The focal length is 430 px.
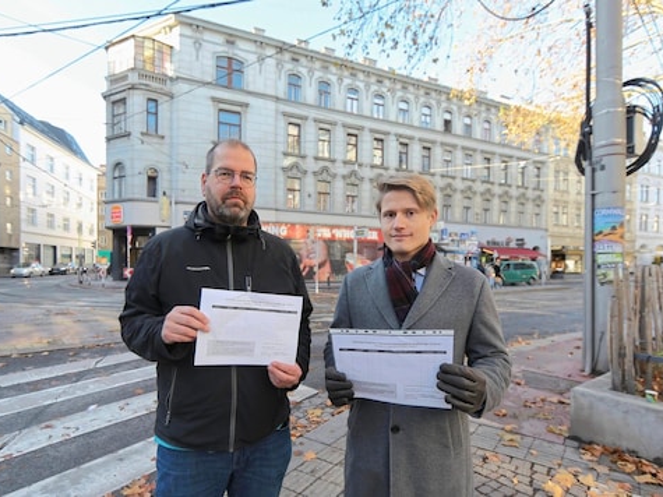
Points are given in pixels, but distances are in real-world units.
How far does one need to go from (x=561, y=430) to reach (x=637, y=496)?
3.53 feet

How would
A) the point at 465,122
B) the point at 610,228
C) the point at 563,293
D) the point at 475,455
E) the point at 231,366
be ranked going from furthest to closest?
the point at 465,122 > the point at 563,293 > the point at 610,228 > the point at 475,455 > the point at 231,366

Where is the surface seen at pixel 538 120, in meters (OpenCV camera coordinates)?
(5.91, -3.67, 12.63)

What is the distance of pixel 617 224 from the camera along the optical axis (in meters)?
5.73

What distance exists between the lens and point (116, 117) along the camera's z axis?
2648 cm

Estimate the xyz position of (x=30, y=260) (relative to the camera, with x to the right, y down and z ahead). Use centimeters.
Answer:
(-3634, 143, 4967)

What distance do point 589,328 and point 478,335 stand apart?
499 cm

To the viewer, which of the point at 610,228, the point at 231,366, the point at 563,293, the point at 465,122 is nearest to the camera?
the point at 231,366

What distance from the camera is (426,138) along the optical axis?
36.1 meters

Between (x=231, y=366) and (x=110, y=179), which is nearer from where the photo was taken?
(x=231, y=366)

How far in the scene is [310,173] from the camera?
30945mm

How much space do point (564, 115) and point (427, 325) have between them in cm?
1256

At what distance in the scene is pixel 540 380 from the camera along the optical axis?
19.0 ft

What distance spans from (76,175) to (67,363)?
65.8 meters

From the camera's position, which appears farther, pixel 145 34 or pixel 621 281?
pixel 145 34

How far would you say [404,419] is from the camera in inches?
73.8

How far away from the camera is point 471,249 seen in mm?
27256

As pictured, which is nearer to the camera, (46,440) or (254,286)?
(254,286)

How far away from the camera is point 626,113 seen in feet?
19.5

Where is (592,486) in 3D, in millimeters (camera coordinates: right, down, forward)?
(1836, 1682, 3121)

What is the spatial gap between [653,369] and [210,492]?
4.08m

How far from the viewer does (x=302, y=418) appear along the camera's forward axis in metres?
4.66

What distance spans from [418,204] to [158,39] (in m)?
30.6
